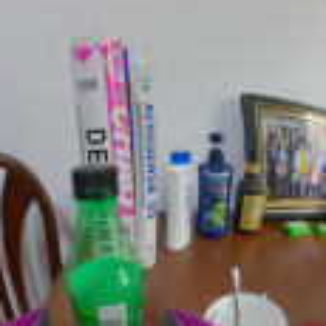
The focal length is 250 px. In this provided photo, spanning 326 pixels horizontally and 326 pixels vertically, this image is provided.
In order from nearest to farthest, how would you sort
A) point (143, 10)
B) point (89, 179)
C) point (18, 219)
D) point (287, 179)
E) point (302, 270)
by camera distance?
1. point (89, 179)
2. point (302, 270)
3. point (18, 219)
4. point (143, 10)
5. point (287, 179)

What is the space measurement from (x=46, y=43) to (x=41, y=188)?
1.412 feet

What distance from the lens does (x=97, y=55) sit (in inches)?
10.84

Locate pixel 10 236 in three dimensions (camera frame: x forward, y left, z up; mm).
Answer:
(553, 408, -186)

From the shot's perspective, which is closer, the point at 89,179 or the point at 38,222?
the point at 89,179

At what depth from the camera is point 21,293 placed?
1.852 feet

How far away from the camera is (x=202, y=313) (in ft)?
1.068

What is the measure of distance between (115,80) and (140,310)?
0.252 metres

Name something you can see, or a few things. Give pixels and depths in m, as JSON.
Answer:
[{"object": "green bottle", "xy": [106, 290], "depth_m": 0.145}, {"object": "white cup", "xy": [245, 324], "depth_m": 0.227}]

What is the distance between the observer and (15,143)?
66.0 centimetres

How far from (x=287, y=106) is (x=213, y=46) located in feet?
0.872

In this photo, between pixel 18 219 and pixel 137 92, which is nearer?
pixel 137 92

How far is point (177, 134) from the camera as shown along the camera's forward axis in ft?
2.286

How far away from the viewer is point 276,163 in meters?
0.669

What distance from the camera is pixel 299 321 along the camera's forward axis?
288 millimetres

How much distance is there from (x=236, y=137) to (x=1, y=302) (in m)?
0.874

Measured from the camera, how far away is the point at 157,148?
700 millimetres

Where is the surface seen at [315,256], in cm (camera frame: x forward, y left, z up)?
(47.4, -38.1, -18.7)
